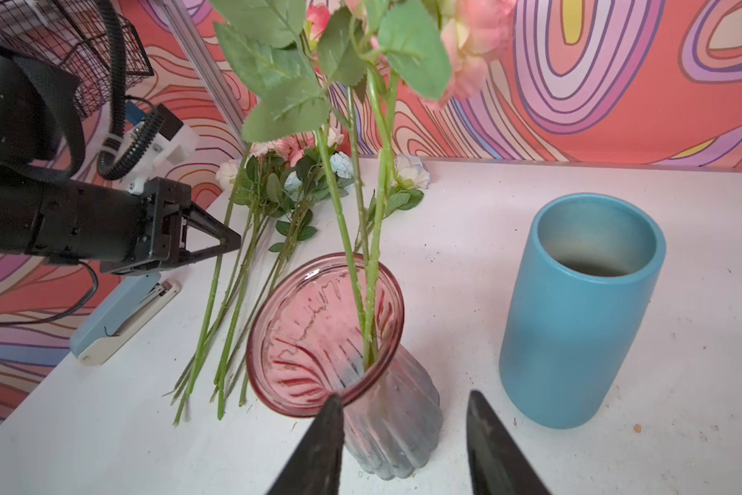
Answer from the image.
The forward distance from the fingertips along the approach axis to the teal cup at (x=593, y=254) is 13.9 cm.
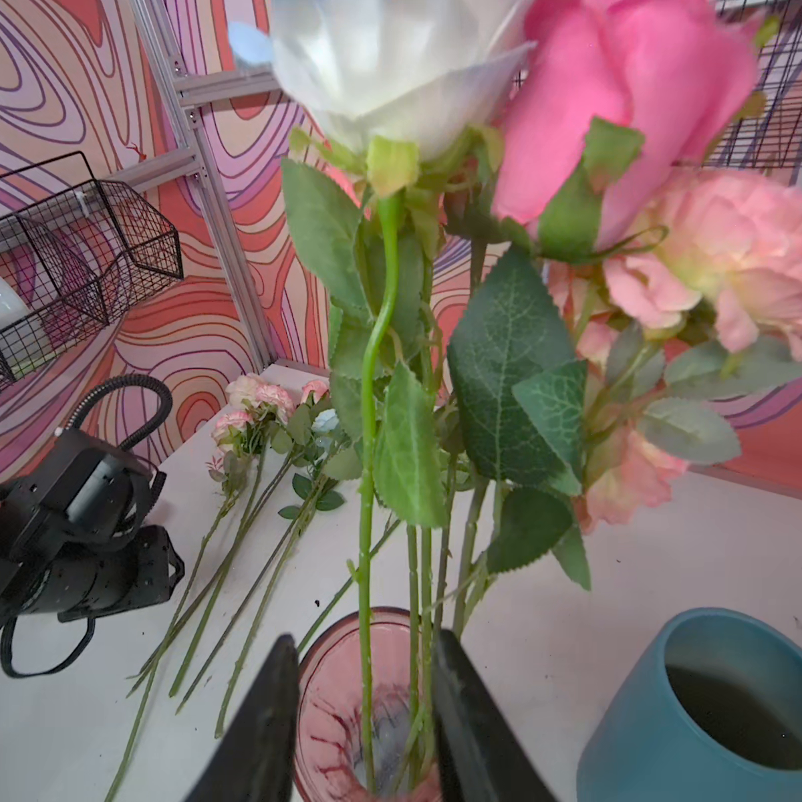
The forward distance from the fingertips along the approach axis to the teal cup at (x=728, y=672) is 9.7 cm.
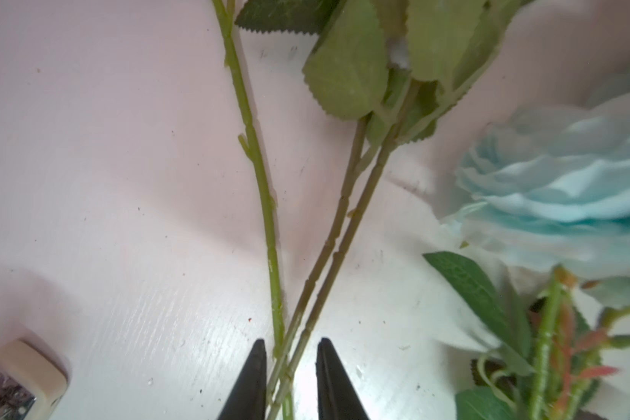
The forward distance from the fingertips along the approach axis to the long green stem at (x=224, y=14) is 8.0 cm.
